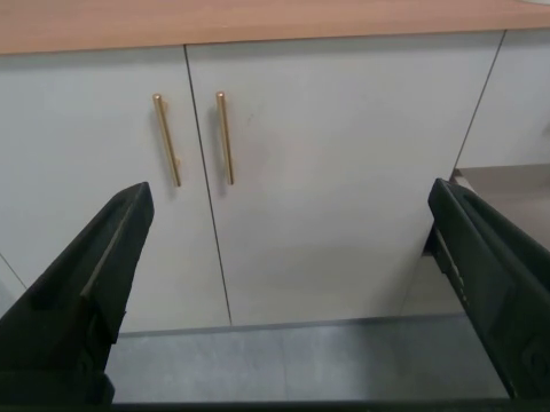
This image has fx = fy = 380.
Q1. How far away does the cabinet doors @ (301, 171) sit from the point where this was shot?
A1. ~0.598m

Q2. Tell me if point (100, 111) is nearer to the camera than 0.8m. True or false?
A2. true

